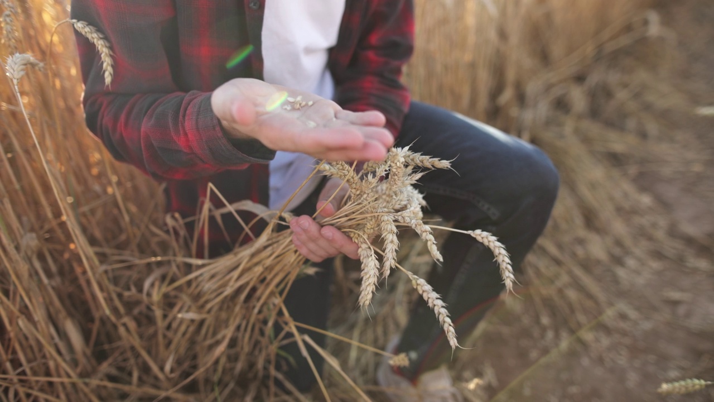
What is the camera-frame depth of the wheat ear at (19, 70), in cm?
71.8
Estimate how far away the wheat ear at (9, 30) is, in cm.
77.5
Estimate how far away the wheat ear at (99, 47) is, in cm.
76.4
